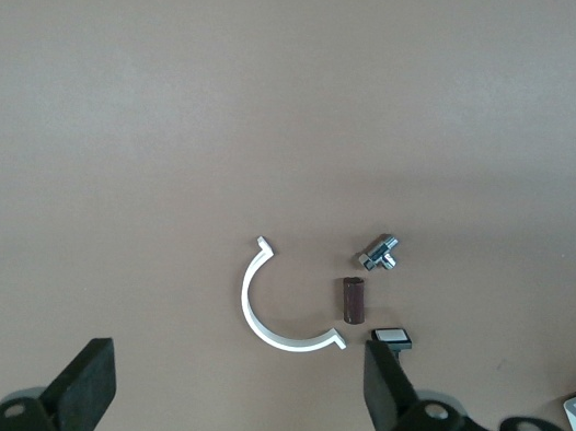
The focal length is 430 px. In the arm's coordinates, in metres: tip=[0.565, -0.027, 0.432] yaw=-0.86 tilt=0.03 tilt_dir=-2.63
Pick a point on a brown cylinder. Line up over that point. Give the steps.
Brown cylinder: at (354, 286)
Spot straight below the gripper: (261, 211)
Gap right in the image ≈ 0.128 m
Gap up in the image ≈ -0.104 m
Image right, in the arm's axes = (cos(yaw), sin(yaw)) = (cos(-0.86), sin(-0.86)) = (0.652, -0.758)
Image up, in the arm's axes = (-sin(yaw), cos(yaw)) = (0.758, 0.652)
Move = gap right * image right + gap up * image up = 0.128 * (0.652, -0.758) + (-0.104) * (0.758, 0.652) = (0.005, -0.165) m
New position = tip + move = (0.565, -0.027) + (0.005, -0.165) = (0.570, -0.192) m
Distance to move = sqrt(0.005^2 + (-0.165)^2) = 0.165 m
Lined up to begin with (within 0.02 m)? 0.165 >= 0.02, so no
